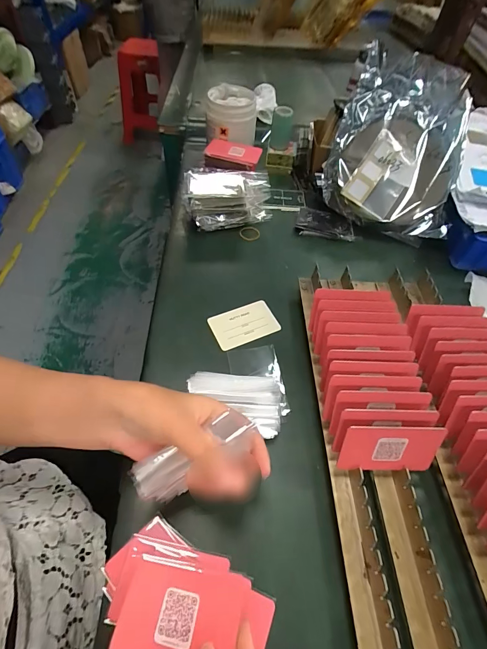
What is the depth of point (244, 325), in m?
0.418
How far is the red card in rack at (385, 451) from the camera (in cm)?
27.6
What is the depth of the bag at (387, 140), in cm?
52.0
